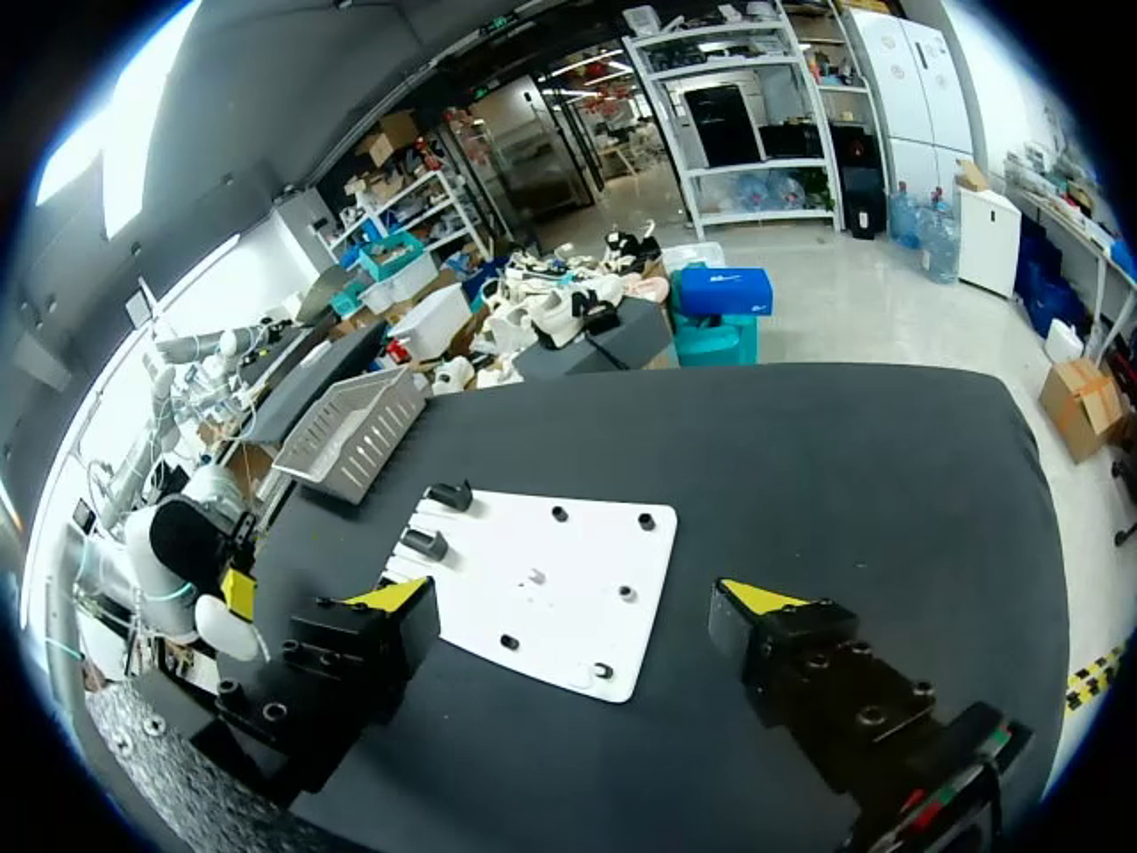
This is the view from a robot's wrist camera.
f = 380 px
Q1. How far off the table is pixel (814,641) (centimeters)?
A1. About 18.5 centimetres

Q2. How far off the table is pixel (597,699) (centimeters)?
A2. About 0.0 centimetres

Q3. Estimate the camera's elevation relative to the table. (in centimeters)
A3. About 26.6 centimetres

